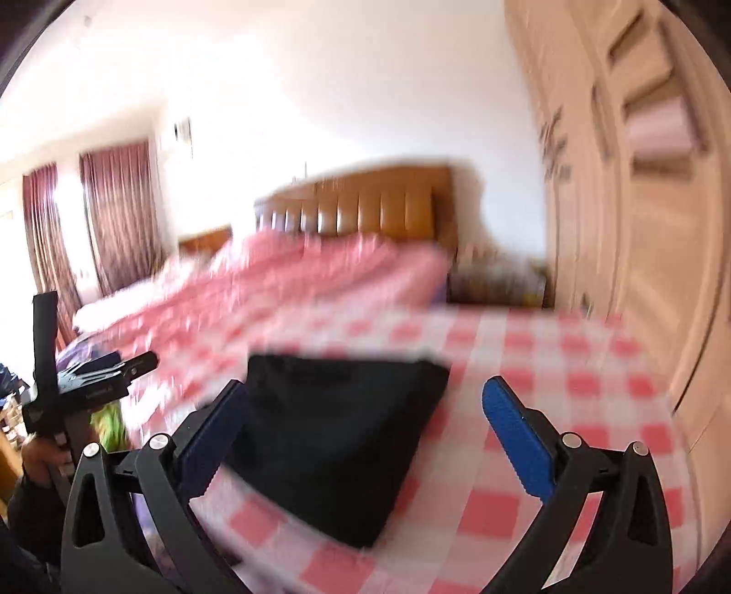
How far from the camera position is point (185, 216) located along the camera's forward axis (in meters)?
3.186

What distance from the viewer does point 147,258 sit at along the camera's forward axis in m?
3.293

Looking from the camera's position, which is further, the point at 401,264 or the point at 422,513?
the point at 401,264

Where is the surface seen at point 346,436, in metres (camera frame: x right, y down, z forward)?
(-0.020, 0.137, 0.267)

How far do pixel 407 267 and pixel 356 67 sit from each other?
1.627 meters

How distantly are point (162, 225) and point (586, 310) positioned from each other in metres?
4.933

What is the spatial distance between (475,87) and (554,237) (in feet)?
3.547

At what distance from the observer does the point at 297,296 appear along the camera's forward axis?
1.126 m

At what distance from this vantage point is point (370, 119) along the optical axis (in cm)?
174.0

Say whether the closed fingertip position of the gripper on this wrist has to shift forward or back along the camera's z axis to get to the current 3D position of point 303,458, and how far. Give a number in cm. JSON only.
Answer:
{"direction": "forward", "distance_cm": 11.7}

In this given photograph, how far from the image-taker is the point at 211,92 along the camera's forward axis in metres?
2.220

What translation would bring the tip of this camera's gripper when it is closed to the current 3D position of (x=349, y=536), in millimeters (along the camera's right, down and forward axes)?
(-17, 169, 57)

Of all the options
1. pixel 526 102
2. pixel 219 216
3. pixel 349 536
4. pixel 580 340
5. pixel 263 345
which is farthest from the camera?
pixel 219 216

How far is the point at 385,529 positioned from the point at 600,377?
1.271 feet

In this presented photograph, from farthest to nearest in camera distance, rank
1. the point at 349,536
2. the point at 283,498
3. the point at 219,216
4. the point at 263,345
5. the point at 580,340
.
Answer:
the point at 219,216 → the point at 263,345 → the point at 580,340 → the point at 283,498 → the point at 349,536

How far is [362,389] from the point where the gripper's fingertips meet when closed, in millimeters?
225

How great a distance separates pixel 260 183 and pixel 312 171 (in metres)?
0.650

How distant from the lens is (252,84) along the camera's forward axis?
1.996 metres

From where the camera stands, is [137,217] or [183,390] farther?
[137,217]

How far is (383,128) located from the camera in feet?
5.687

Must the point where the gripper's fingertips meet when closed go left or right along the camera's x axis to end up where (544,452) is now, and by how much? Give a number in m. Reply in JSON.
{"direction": "right", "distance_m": 0.050}

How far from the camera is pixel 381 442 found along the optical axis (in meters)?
0.261

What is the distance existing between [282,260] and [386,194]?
810 mm

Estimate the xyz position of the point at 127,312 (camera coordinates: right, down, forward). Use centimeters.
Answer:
(-117.1, 4.5, 101.4)

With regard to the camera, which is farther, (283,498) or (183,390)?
(183,390)

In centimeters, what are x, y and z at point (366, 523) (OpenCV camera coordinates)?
(-0.1, 19.7, 19.7)

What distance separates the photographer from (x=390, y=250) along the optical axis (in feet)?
5.129
